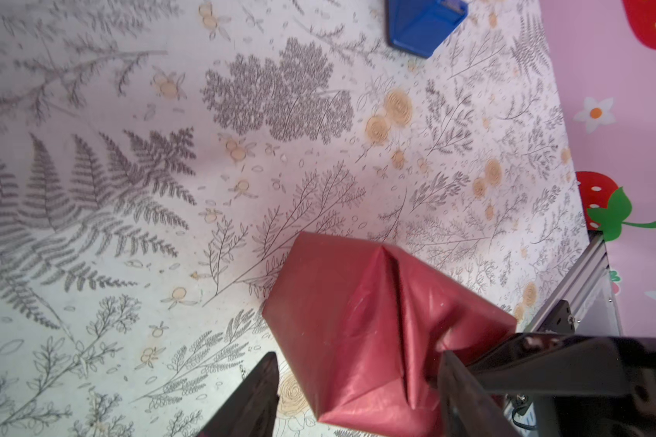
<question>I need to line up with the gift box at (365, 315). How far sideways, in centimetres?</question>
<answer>right by 0.3 cm</answer>
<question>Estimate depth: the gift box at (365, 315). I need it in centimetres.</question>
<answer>about 11.9 cm</answer>
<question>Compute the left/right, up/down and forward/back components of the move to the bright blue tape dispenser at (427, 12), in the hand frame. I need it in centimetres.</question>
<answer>right by 6.7 cm, up by 14.0 cm, forward by 24.1 cm</answer>
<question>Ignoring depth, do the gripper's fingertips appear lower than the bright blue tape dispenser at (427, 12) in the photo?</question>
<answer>yes</answer>
